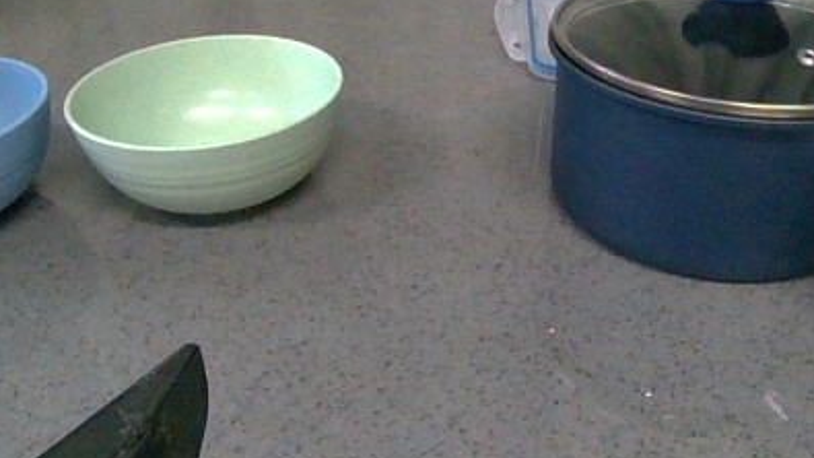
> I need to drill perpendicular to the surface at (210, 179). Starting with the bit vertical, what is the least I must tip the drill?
about 76 deg
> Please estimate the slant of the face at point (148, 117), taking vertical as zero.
about 27 deg
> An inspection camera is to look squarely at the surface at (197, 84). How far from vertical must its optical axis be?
about 69 deg
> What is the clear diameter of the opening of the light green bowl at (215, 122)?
about 12.2 cm
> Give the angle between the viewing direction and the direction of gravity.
about 56 deg
